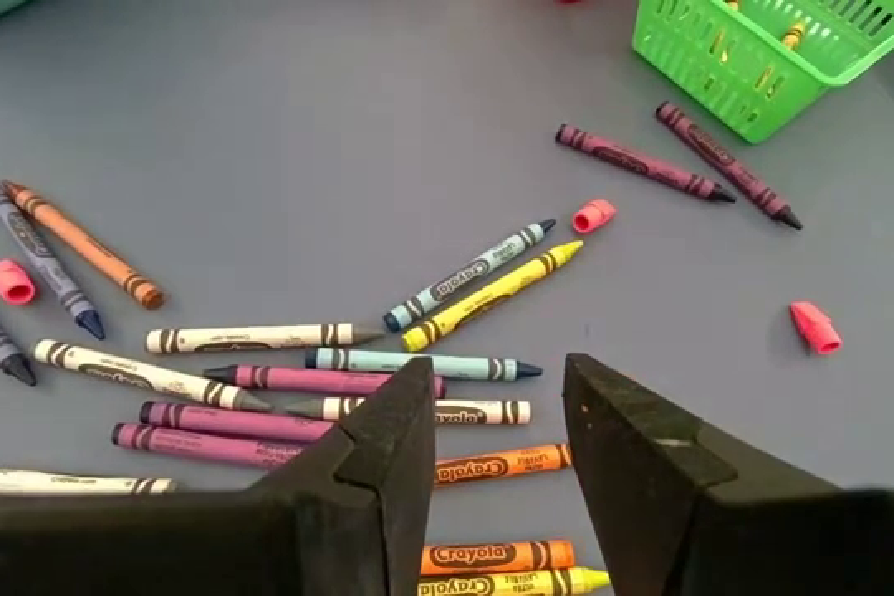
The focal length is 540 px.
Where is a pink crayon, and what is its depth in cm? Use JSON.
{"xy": [254, 378], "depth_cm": 20.0}
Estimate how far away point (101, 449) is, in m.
0.190
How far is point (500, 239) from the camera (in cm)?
24.2
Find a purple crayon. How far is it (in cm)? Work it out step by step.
Position in the image: (648, 166)
Edges: (559, 132), (735, 200)
Apparent size = sqrt((735 - 559)**2 + (200 - 132)**2) = 189 px
Actual size ~ 9.1 cm
Depth = focal length * actual size / apparent size = 540 * 9.1 / 189 = 26.0 cm
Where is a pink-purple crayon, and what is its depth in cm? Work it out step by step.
Position in the image: (696, 138)
Edges: (660, 105), (801, 229)
Apparent size = sqrt((801 - 660)**2 + (229 - 105)**2) = 188 px
Actual size ~ 9.1 cm
Depth = focal length * actual size / apparent size = 540 * 9.1 / 188 = 26.1 cm
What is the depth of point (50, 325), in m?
0.208
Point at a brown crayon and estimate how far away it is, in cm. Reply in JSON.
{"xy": [28, 201], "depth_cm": 22.3}
